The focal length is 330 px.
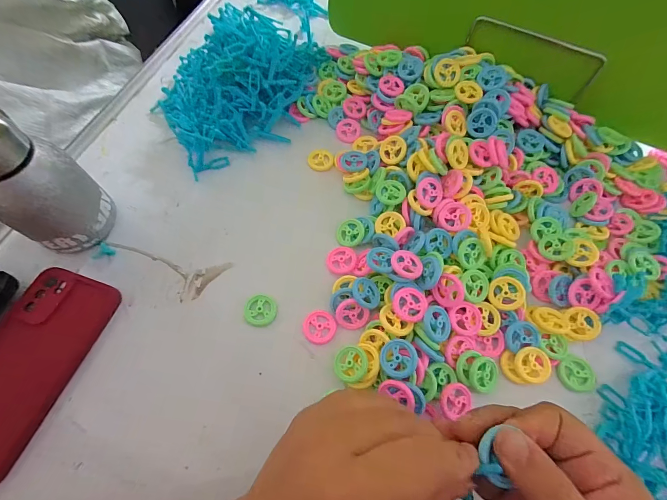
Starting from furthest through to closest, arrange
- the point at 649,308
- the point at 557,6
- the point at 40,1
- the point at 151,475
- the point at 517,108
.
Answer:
the point at 557,6 > the point at 40,1 > the point at 517,108 > the point at 649,308 > the point at 151,475

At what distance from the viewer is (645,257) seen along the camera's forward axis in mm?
315

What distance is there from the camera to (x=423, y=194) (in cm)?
32.2

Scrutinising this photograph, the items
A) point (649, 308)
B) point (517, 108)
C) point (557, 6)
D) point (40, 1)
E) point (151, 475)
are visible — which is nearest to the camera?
point (151, 475)

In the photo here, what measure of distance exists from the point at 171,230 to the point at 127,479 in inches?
8.44

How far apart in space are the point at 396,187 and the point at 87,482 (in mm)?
355

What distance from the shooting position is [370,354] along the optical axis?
0.899ft

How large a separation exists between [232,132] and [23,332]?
268mm

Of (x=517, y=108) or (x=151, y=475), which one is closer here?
(x=151, y=475)

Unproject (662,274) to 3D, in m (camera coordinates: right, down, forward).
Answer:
(0.317, 0.024, 0.316)

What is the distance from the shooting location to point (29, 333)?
0.27 m

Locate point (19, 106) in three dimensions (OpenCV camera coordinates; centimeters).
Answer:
(-42.5, -19.5, 44.1)

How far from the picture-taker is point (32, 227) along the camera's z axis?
275 millimetres

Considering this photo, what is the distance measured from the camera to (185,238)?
33.4 centimetres

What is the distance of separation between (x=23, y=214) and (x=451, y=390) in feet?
1.23

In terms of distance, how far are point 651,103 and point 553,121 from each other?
0.40 m

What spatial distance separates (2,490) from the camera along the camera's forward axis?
24.0 cm

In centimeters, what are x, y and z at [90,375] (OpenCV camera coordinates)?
(-20.5, 10.5, 27.5)

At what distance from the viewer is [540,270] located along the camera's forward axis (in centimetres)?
32.1

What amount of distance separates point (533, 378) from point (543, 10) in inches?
32.54

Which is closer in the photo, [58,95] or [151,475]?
[151,475]

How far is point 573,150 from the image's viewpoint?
36.3 cm

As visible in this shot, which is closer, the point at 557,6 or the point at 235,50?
the point at 235,50
